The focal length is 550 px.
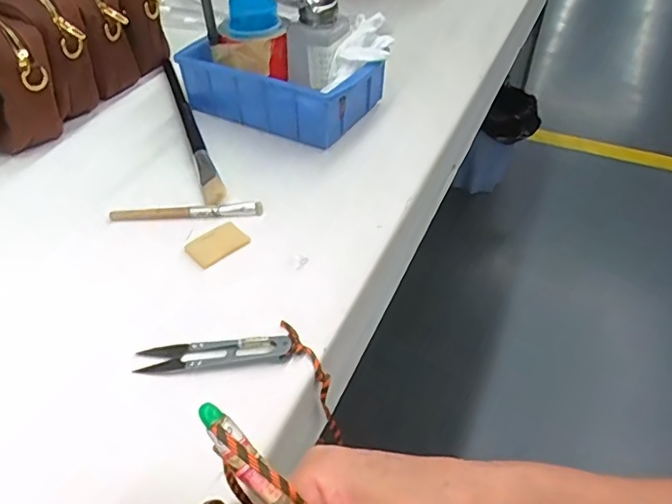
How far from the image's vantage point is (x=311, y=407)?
14.91 inches

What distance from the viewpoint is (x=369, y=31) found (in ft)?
1.868

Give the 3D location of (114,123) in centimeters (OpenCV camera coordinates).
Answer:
(-23.7, -13.8, 58.7)

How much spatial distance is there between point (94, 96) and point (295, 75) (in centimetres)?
22.6

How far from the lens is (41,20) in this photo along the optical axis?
0.528 m

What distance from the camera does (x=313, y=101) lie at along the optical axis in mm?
523

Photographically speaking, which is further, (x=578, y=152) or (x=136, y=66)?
(x=578, y=152)

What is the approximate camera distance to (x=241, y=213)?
0.482m

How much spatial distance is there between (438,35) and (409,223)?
0.312m

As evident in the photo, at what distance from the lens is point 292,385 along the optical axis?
0.371 meters

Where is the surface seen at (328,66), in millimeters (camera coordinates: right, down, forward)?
(-7, -195, 575)

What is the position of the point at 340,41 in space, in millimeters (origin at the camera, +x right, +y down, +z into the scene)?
(5, -222, 580)

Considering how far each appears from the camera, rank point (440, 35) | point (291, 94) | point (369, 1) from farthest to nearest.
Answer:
point (369, 1), point (440, 35), point (291, 94)

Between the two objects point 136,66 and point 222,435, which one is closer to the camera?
point 222,435

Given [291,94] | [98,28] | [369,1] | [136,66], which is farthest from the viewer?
[369,1]

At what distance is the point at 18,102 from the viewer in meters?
0.531

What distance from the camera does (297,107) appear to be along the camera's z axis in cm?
54.1

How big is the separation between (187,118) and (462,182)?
132.3 centimetres

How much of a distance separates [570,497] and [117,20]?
610 millimetres

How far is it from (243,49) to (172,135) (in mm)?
120

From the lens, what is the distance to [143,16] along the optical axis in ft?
2.111

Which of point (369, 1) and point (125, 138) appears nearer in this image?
point (125, 138)

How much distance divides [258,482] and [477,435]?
2.008 m
